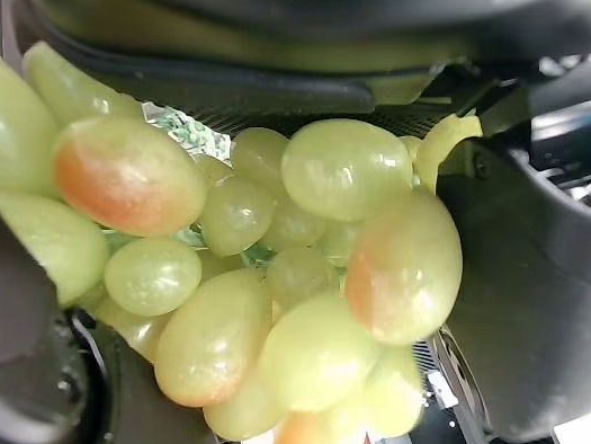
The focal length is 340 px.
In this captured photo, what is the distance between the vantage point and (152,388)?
0.096m

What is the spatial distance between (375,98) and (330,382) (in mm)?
64

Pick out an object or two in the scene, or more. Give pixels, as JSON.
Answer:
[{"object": "grapes", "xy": [324, 289]}]

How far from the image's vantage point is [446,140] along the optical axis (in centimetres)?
8.1

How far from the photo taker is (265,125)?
0.102 metres

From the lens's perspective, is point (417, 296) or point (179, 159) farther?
point (179, 159)

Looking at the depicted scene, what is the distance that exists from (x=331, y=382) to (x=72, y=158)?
0.258 ft

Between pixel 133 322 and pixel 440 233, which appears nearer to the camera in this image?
pixel 440 233

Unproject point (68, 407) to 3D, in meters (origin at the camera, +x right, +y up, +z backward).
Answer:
(-0.050, -0.041, -0.078)

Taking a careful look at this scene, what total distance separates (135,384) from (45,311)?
31mm

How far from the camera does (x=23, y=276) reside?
0.081 m

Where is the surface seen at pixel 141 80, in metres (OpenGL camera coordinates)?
(-0.028, 0.026, -0.068)

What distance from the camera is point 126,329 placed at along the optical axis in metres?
0.093

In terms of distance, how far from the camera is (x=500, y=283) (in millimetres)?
65

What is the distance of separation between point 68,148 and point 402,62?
7.5cm

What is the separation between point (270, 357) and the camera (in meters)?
0.082

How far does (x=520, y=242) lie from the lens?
0.189ft
